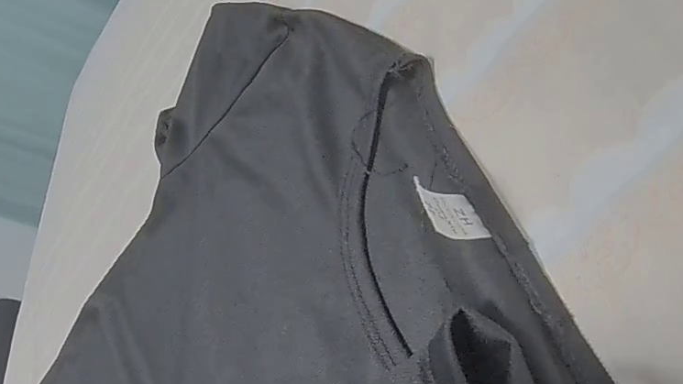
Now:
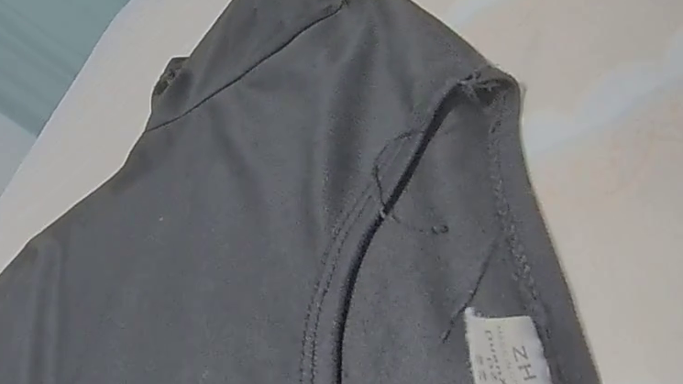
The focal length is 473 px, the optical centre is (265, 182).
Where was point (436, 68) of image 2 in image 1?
[371, 64]
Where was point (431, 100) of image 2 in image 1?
[374, 87]
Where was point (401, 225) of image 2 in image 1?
[380, 174]
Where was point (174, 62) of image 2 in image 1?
[163, 115]
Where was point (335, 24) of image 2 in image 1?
[289, 48]
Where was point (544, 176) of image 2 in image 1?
[458, 113]
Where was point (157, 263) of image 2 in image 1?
[214, 270]
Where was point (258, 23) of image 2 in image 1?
[226, 64]
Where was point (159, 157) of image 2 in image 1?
[181, 194]
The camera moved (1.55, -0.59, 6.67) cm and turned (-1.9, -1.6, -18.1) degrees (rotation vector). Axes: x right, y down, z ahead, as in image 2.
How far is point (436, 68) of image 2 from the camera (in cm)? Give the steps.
In image 1: (371, 64)
Lens distortion: too large to triangulate
Estimated depth ≈ 15.7 cm
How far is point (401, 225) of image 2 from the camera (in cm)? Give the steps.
In image 1: (380, 174)
Lens distortion: small
With the camera's turn undone = (380, 174) rotated by (1.9, 1.6, 18.1) degrees = (393, 197)
Parallax in y = 197 - 225 = -28 px
Pixels from centre = 197 - 182 = 15 px
Depth = (focal length · move down - pixels from centre · move ahead) / parallax = (473 · (-0.59) - 15 · 6.67) / (-28) = (-279.07 - 100.05) / (-28) = -379.12 / (-28) = 13.5 cm
